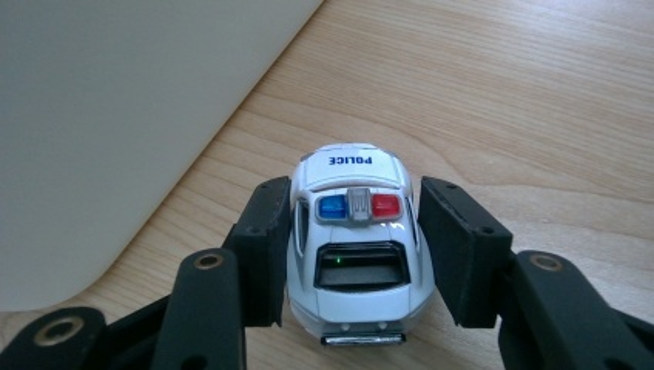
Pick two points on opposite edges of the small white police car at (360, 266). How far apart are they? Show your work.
True size ≈ 5.3 cm
Edge pixels: (360, 144), (360, 343)
Size in the image = 343 − 144 = 199 px
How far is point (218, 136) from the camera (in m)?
0.15
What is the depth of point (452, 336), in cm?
10.6
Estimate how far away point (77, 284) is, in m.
0.12
